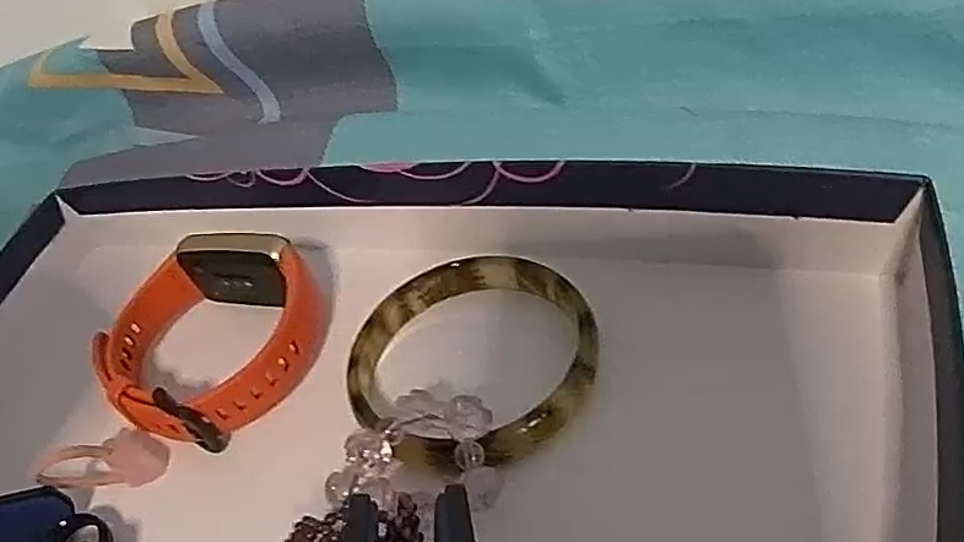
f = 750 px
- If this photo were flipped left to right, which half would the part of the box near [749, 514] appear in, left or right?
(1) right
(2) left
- (2) left
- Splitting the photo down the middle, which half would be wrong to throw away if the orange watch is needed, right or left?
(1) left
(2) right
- (1) left
